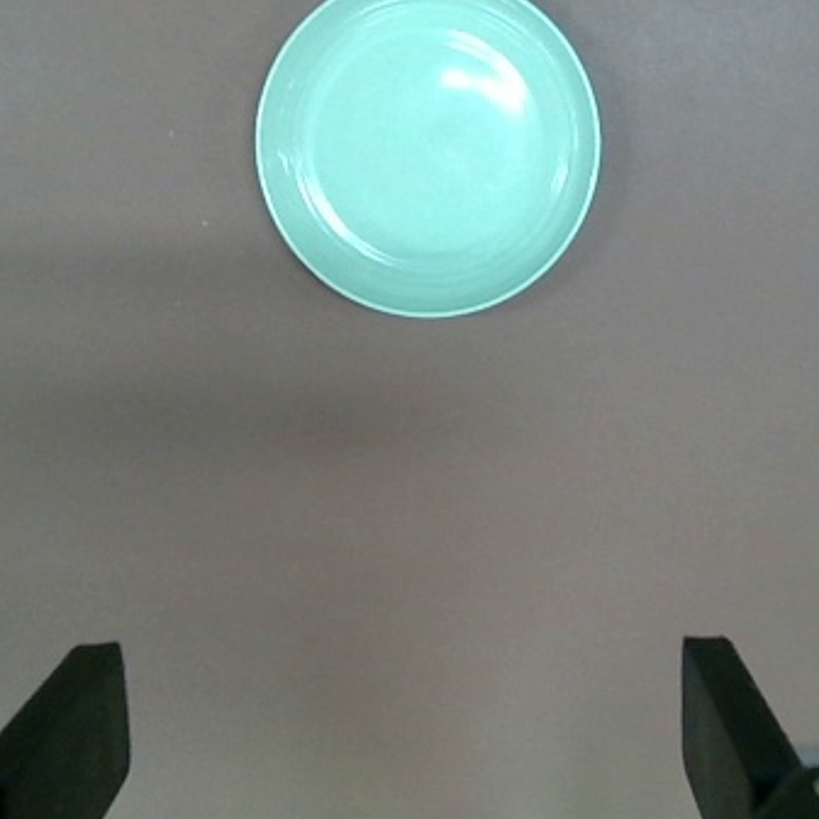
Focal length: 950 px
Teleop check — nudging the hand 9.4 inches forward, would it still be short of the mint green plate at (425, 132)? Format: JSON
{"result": true}
